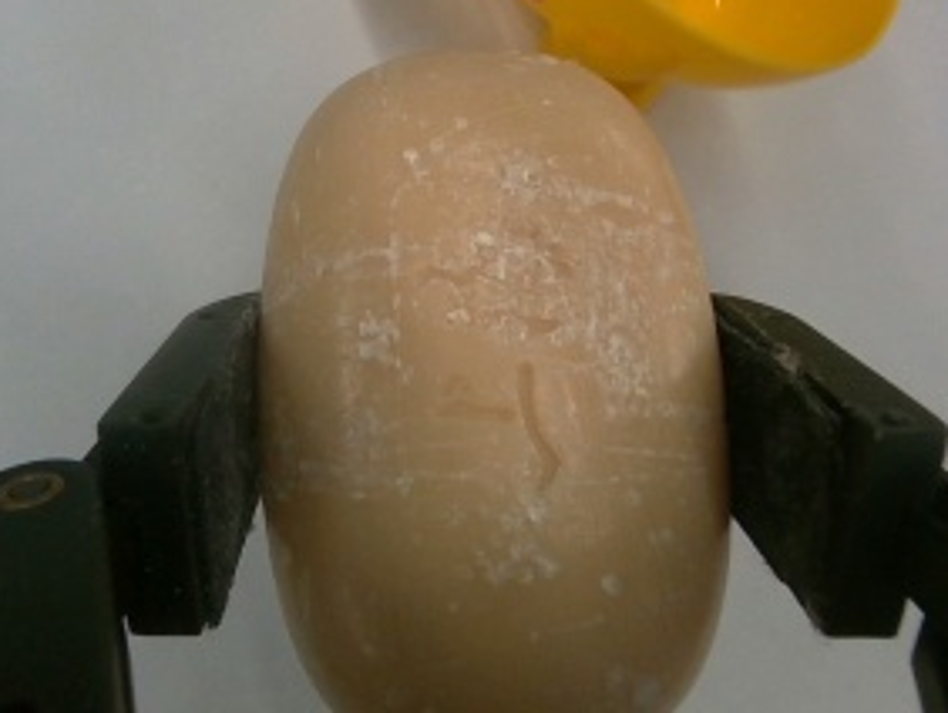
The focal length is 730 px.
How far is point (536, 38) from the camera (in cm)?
17.7
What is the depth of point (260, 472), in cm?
8.3
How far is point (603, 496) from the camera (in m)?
0.07
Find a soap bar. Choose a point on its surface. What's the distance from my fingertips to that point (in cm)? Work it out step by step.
Where the fingertips would meet: at (483, 351), depth ≈ 11.2 cm
Soap bar: at (492, 401), depth ≈ 7.0 cm
Ahead = object depth - fingertip depth = 7.0 - 11.2 = -4.2 cm
Right of the fingertips ≈ -0.2 cm
Down from the fingertips ≈ 0.2 cm
Straight-line distance = √(ahead² + right² + down²) = √((-4.2)² + (-0.2)² + 0.2²) = 4.2 cm
